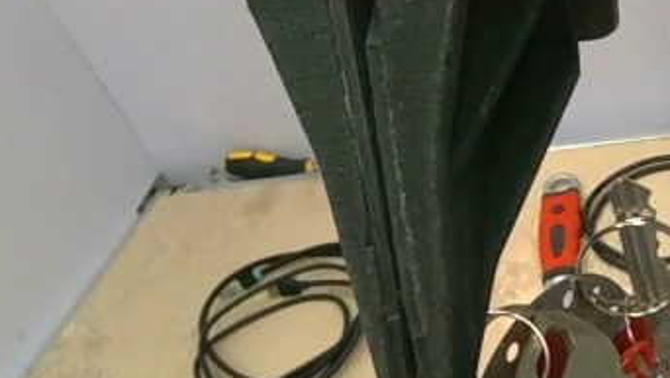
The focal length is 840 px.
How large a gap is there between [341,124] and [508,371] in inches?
2.13

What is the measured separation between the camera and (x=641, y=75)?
76.7 cm

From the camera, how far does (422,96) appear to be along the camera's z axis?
120mm

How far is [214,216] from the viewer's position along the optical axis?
3.067 ft

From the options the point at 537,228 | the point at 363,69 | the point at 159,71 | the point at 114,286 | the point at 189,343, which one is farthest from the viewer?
the point at 159,71

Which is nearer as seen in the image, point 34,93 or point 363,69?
point 363,69

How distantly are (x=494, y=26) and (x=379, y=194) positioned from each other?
0.120 feet

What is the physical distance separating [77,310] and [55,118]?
20.2cm

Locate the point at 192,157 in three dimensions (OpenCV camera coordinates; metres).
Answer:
(-0.159, -0.033, 1.051)

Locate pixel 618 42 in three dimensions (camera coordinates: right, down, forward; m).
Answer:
(0.258, -0.136, 0.756)

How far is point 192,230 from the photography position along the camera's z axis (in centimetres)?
93.1

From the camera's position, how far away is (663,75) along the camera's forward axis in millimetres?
760

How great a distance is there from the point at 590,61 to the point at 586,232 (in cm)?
19.3

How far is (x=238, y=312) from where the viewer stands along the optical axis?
78.1cm

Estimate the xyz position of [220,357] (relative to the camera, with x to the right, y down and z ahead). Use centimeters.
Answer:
(-9.5, 14.4, 73.9)

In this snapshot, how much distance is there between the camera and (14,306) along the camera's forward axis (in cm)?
87.6

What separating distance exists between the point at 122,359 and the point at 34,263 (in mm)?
168

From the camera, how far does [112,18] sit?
3.121ft

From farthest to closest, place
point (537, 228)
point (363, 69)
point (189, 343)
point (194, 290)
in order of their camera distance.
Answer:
point (194, 290)
point (189, 343)
point (537, 228)
point (363, 69)

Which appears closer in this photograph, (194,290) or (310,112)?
(310,112)

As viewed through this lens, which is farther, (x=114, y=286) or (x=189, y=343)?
(x=114, y=286)

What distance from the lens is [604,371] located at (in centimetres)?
14.7

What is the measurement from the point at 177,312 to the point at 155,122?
0.290m
